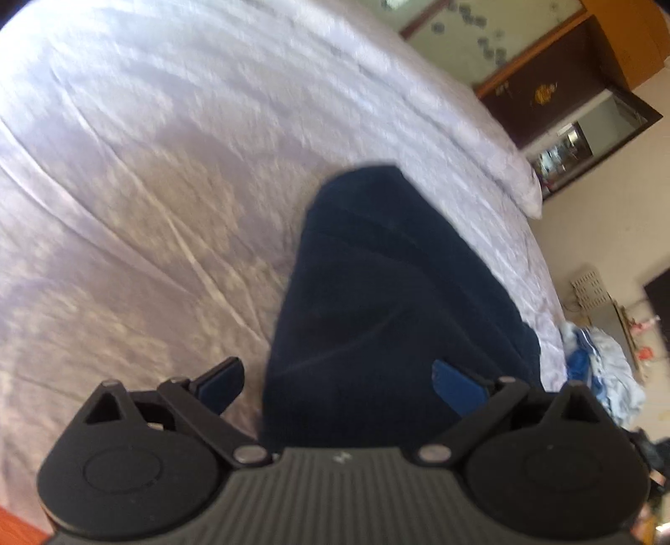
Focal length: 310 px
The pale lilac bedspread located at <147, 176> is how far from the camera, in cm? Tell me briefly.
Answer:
The depth is 16.4 cm.
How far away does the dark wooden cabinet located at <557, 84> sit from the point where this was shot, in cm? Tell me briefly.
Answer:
Roughly 172.9 cm from the viewpoint.
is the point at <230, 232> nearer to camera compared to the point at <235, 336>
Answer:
No
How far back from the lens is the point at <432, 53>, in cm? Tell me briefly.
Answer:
162.2 cm, roughly.
